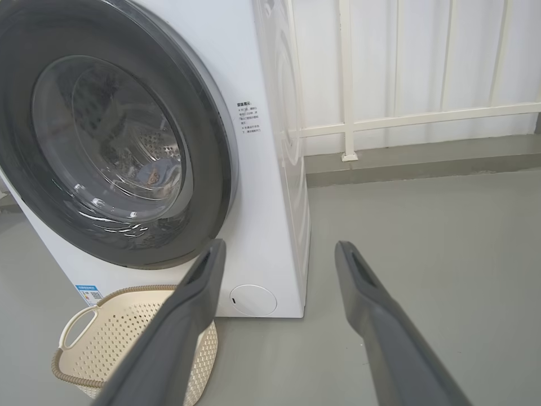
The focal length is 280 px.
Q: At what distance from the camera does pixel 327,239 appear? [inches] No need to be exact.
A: 34 in
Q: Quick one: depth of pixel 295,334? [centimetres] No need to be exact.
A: 59 cm
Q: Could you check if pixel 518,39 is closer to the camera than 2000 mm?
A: yep
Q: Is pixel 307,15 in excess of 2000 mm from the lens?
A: nope
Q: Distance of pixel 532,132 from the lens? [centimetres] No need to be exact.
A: 114 cm
